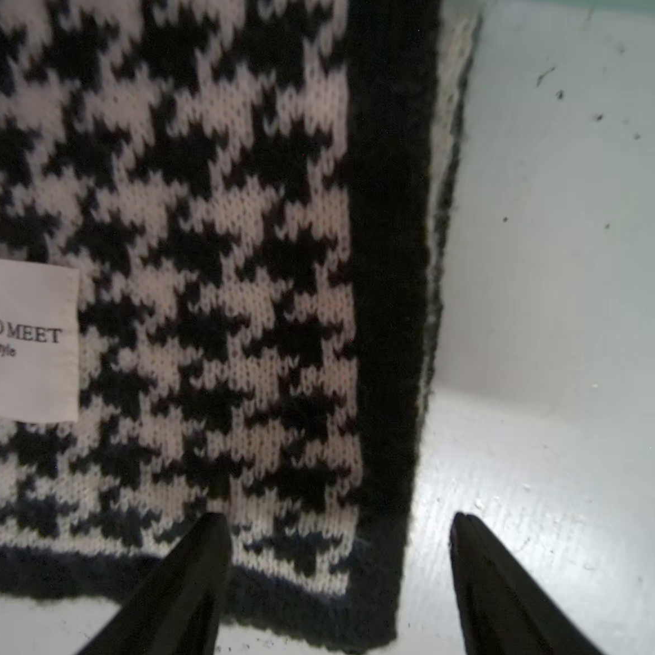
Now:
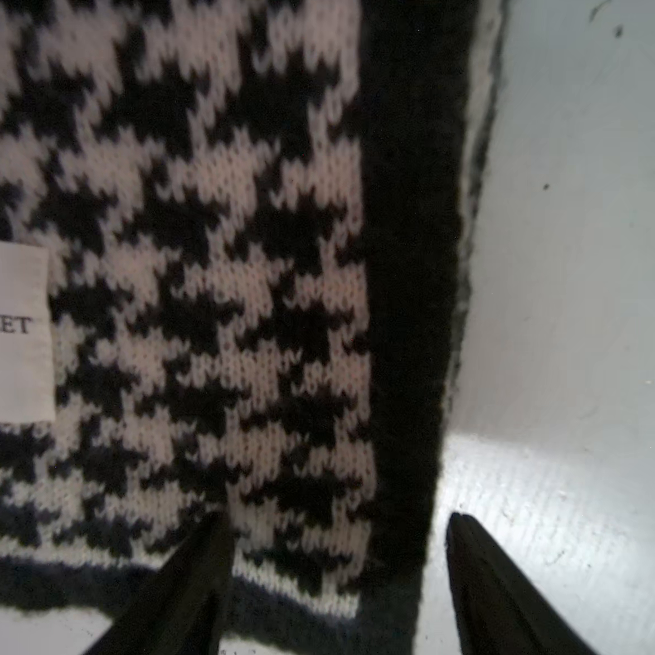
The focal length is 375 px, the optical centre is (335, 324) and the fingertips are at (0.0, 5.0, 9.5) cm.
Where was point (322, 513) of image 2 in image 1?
[316, 499]
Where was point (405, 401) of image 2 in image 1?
[387, 398]
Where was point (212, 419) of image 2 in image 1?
[220, 417]
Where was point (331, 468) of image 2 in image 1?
[324, 459]
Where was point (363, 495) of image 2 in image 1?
[351, 483]
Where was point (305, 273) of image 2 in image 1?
[303, 292]
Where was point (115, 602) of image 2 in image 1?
[124, 589]
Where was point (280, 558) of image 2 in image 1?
[279, 544]
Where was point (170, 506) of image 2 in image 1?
[177, 499]
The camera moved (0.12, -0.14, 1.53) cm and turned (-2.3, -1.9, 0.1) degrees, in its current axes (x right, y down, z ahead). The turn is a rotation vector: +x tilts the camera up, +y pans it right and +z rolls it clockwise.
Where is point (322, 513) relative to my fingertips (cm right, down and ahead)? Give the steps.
Same point in image 1: (316, 499)
Lens distortion: small
With the camera's turn undone = (316, 499) rotated by (2.3, 1.9, -0.1) degrees = (329, 481)
Parallax in y = 481 - 513 = -32 px
Pixels from centre = 481 - 324 = 157 px
Depth = (focal length * move down - pixels from centre * move ahead) / parallax = (375 * (-0.14) - 157 * 1.53) / (-32) = (-52.5 - 240.21) / (-32) = -292.71 / (-32) = 9.1 cm
Right of the camera: about -0.3 cm
Down from the camera: about 4.3 cm
From the fingertips = (right, down, depth) - fingertips = (-0.3, 4.3, 9.1) - (0.0, 5.0, 9.5) = (-0.3, -0.7, -0.4) cm
Would the fingertips close on that exact spot? yes
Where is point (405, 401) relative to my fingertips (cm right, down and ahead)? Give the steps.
Same point in image 1: (387, 398)
Lens distortion: small
With the camera's turn undone = (387, 398) rotated by (2.3, 1.9, -0.1) degrees = (399, 383)
Parallax in y = 383 - 401 = -18 px
Pixels from centre = 383 - 324 = 59 px
Depth = (focal length * move down - pixels from centre * move ahead) / parallax = (375 * (-0.14) - 59 * 1.53) / (-18) = (-52.5 - 90.27) / (-18) = -142.77 / (-18) = 7.9 cm
Right of the camera = (x - centre x) * depth / focal length = (405 - 335) * 7.9 / 375 = 1.5 cm
Down from the camera = (y - centre y) * depth / focal length = (401 - 324) * 7.9 / 375 = 1.6 cm
From the fingertips = (right, down, depth) - fingertips = (1.5, 1.6, 7.9) - (0.0, 5.0, 9.5) = (1.5, -3.4, -1.6) cm
Would the fingertips close on that exact spot? no
